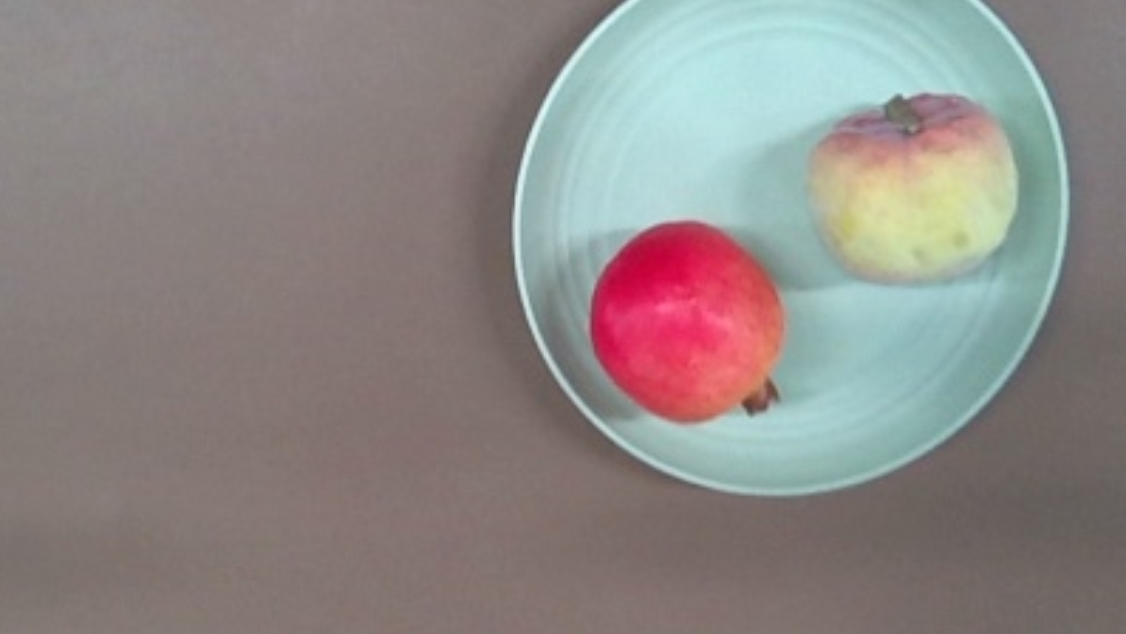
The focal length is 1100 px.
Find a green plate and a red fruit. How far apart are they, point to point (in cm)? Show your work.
Green plate: pixel (686, 114), depth ≈ 46.0 cm
Red fruit: pixel (686, 312), depth ≈ 41.3 cm
Gap across the image ≈ 8.8 cm
Depth gap = 46.0 - 41.3 = 4.7 cm
Distance = √(gap across the image² + depth gap²) = √(8.8² + 4.7²) = 10.0 cm
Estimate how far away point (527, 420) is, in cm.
49.8
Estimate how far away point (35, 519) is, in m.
0.517
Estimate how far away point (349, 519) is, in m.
0.512
